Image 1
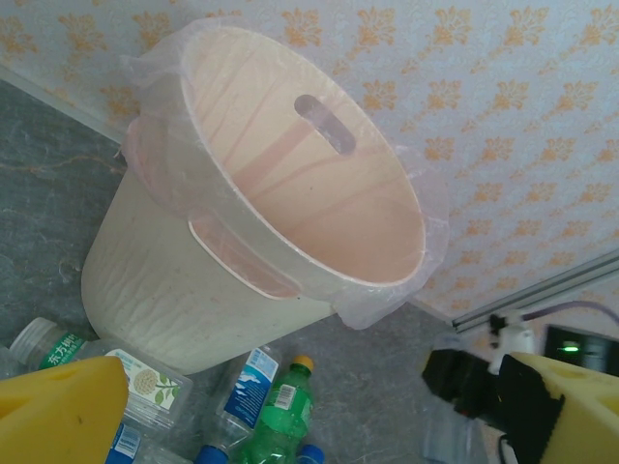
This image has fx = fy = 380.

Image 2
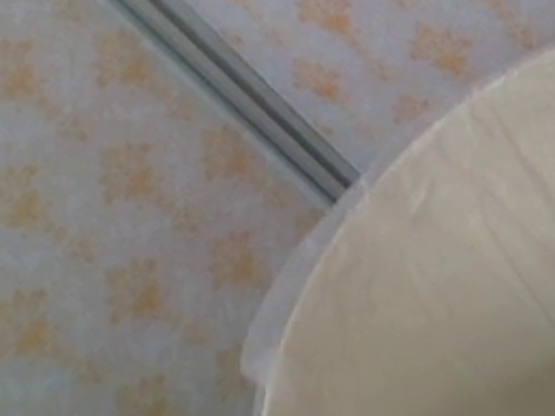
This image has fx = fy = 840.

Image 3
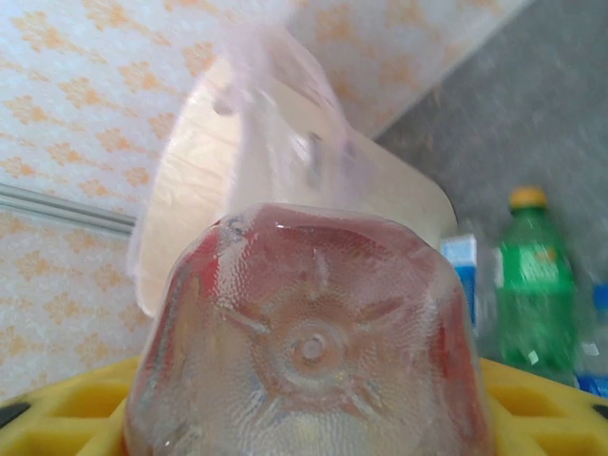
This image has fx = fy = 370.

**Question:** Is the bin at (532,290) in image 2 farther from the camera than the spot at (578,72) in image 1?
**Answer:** Nope

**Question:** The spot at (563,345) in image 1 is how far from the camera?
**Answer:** 0.345 metres

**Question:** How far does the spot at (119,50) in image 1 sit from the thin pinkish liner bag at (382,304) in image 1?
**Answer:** 0.483 metres

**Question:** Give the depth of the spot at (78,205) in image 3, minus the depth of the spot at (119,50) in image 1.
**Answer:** 0.233 metres

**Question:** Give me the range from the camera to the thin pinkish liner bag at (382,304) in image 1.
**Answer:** 0.278 metres

